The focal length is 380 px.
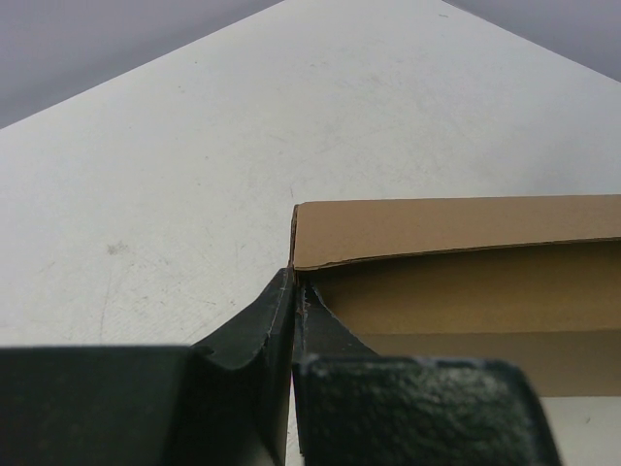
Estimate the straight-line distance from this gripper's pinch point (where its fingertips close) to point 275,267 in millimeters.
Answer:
213

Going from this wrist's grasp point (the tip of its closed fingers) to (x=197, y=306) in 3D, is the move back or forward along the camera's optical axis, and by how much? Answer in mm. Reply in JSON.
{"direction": "forward", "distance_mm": 192}

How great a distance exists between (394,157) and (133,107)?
0.335m

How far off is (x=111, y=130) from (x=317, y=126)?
0.829 ft

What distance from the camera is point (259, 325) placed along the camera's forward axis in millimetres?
90

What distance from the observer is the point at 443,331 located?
153 millimetres

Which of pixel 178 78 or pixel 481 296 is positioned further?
pixel 178 78

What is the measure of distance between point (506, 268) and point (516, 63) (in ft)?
1.563

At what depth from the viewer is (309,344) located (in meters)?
0.079

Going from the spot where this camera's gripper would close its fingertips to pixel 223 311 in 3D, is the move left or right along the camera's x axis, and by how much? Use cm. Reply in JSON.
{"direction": "left", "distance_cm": 7.0}

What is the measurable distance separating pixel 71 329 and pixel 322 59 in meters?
0.448

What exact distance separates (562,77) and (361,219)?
1.684 ft

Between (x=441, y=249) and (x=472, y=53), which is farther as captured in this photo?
(x=472, y=53)

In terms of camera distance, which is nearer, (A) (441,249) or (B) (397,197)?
(A) (441,249)

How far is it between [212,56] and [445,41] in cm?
33.8

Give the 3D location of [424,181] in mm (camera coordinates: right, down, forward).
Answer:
(126, -61, 413)

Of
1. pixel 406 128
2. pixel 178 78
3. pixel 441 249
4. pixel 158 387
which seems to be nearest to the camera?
pixel 158 387

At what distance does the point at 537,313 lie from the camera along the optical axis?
157 mm

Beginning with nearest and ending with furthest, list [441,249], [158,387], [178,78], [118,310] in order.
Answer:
[158,387] → [441,249] → [118,310] → [178,78]

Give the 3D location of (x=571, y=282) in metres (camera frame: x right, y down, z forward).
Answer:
(0.115, 0.020, 0.165)

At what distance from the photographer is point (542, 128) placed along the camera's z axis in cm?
45.3

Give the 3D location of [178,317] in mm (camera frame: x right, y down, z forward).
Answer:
(-115, 71, 335)

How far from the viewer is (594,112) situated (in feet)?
1.532

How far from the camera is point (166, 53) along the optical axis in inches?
22.23

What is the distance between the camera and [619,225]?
152 mm

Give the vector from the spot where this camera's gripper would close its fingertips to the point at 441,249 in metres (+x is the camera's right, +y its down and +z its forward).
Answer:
(0.054, -0.013, -0.010)

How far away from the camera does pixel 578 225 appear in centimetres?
15.4
